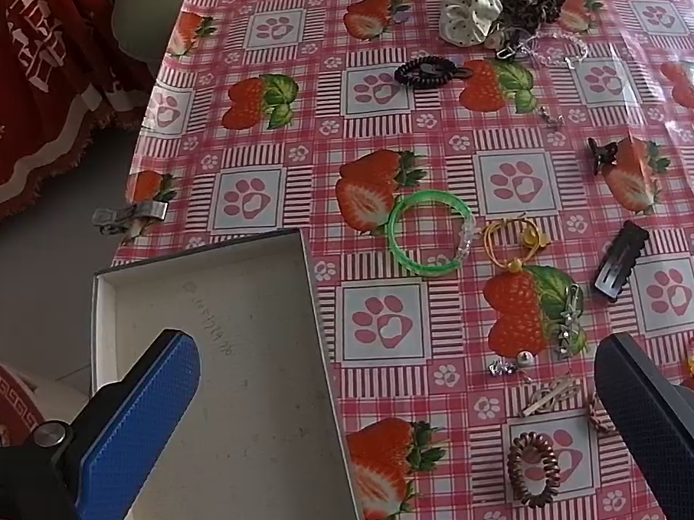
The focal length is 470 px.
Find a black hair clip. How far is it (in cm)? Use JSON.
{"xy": [420, 73], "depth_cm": 49.5}
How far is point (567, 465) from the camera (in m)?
0.310
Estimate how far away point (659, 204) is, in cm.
40.9
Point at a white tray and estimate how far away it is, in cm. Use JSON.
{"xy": [246, 505], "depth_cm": 30.3}
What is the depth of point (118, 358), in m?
0.366
